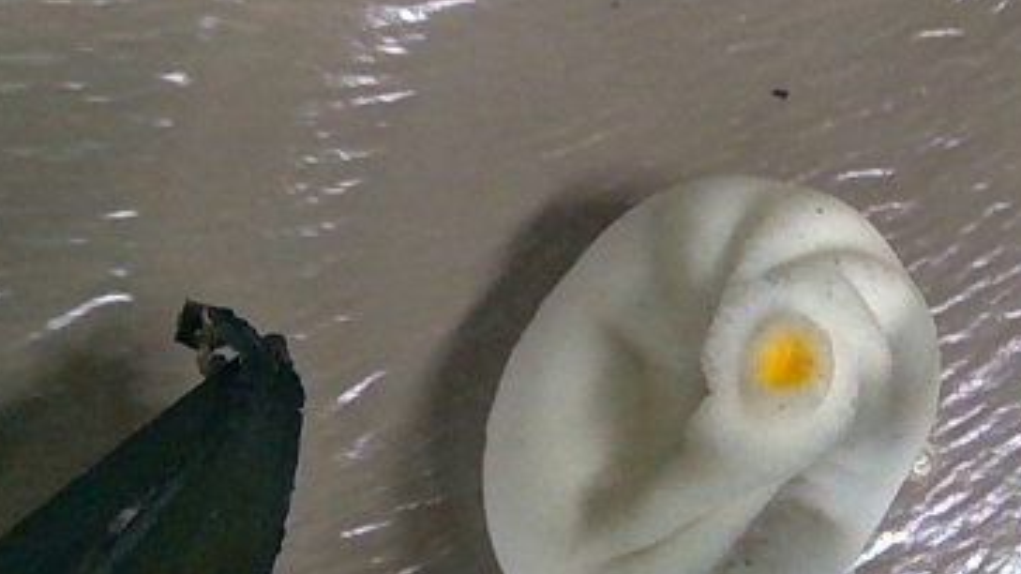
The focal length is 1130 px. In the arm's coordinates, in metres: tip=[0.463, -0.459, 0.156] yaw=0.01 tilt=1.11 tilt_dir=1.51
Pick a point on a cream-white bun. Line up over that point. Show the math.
Cream-white bun: pixel (713, 423)
Going straight down, the gripper lands at: (725, 417)
Gap right in the picture ≈ -0.001 m
Gap up in the picture ≈ -0.001 m
Picture right, in the arm's axes = (cos(yaw), sin(yaw)) = (cos(0.01), sin(0.01)) = (1.000, 0.010)
Picture up, in the arm's axes = (-sin(yaw), cos(yaw)) = (-0.010, 1.000)
Move = gap right × picture right + gap up × picture up = -0.001 × (1.000, 0.010) + (-0.001) × (-0.010, 1.000) = (-0.001, -0.001) m
Goal = tip + move = (0.463, -0.459) + (-0.001, -0.001) = (0.462, -0.460) m
Distance to move = √((-0.001)² + (-0.001)²) = 0.001 m
Lined up to begin with (within 0.02 m)? 0.001 < 0.02, so yes
